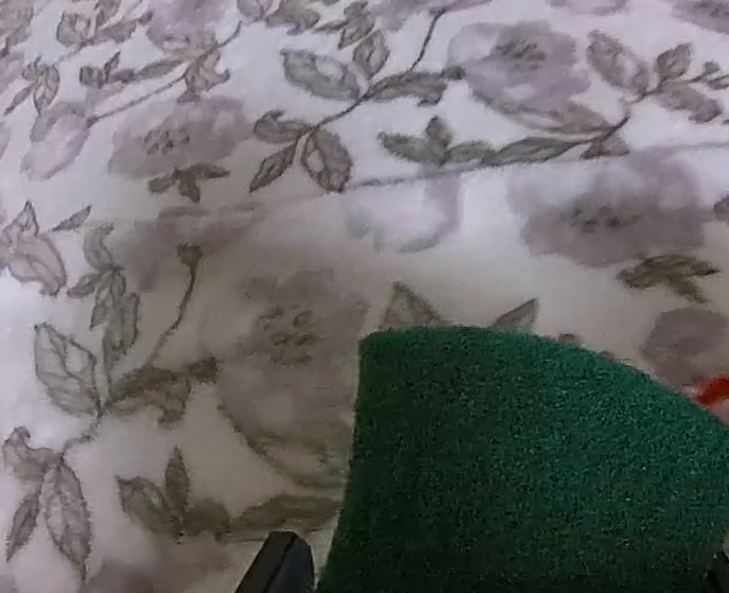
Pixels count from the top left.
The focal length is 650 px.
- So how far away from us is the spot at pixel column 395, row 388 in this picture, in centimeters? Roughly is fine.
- Its depth is about 11 centimeters.
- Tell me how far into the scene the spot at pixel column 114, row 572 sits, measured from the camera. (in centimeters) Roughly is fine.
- 20 centimeters, roughly.
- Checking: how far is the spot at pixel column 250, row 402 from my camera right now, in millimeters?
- Roughly 226 millimeters from the viewpoint.
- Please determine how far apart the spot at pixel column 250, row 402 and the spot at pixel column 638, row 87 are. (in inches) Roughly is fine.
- That's roughly 9 inches.
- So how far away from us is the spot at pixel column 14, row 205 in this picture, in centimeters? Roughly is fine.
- Around 31 centimeters.
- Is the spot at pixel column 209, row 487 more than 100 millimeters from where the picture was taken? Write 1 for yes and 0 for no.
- 1
